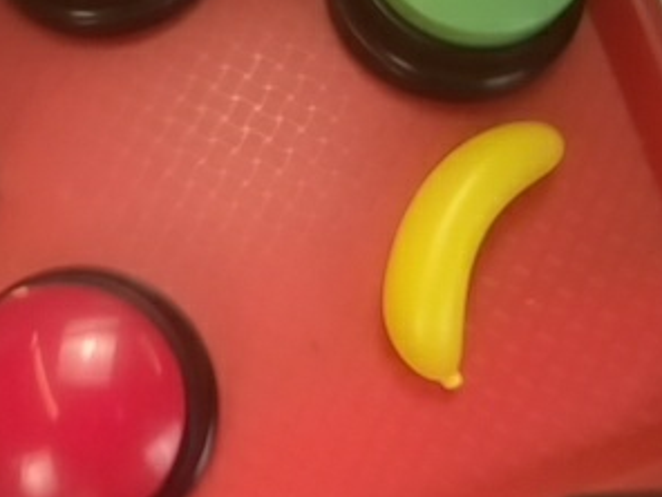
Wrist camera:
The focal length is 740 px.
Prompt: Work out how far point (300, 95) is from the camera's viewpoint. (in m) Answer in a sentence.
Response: From the look of it, point (300, 95) is 0.257 metres from the camera.

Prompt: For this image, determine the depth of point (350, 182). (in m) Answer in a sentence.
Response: Relative to the camera, point (350, 182) sits at a depth of 0.252 metres.

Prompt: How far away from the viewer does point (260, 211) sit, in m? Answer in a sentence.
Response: Point (260, 211) sits 0.247 metres from the camera.

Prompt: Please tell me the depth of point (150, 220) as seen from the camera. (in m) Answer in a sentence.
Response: Measured from the camera, point (150, 220) is 0.242 metres away.

